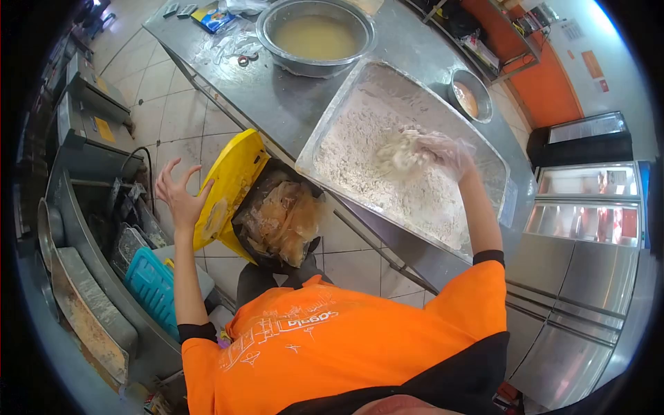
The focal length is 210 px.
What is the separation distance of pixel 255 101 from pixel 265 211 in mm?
439

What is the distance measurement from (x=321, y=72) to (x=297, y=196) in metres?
0.476

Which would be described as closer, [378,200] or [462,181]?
[462,181]

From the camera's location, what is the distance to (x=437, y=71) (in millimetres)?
596

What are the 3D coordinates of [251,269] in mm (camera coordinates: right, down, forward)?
(-363, 251, 797)

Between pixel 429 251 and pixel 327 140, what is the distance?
0.427 m

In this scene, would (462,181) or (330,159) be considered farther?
(330,159)

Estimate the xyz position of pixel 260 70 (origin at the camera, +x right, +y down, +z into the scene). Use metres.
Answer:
(-0.217, -0.377, 0.464)

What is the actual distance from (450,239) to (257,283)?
0.713 metres

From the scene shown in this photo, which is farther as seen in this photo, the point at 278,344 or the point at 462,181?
the point at 462,181

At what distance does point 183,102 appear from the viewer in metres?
1.024

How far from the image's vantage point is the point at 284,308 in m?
0.388

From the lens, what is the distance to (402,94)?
1.526ft

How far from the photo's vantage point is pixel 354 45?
1.620ft

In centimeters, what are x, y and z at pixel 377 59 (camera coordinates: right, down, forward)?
(8.4, -33.2, 38.4)

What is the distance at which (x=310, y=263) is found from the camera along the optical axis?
77.0 cm

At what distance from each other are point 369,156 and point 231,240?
74.4 cm

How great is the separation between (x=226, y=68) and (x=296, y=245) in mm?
660

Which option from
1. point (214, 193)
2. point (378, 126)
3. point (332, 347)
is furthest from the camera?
point (378, 126)

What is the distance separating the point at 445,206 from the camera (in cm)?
58.7

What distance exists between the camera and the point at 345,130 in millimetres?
498

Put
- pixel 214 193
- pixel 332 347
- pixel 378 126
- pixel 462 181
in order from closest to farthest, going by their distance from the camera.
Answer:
pixel 332 347
pixel 462 181
pixel 214 193
pixel 378 126

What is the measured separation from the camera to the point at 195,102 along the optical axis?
41.15 inches
